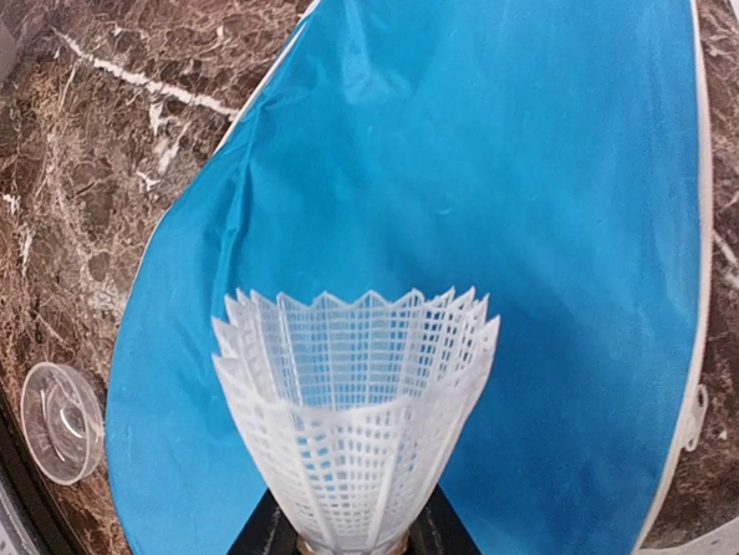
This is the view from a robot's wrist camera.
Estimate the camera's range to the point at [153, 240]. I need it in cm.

15.6

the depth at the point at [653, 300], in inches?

4.6

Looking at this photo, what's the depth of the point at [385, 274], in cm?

14.3

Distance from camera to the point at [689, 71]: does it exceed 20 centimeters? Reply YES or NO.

NO.

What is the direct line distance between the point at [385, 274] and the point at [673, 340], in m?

0.100

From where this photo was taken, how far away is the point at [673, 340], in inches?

4.4

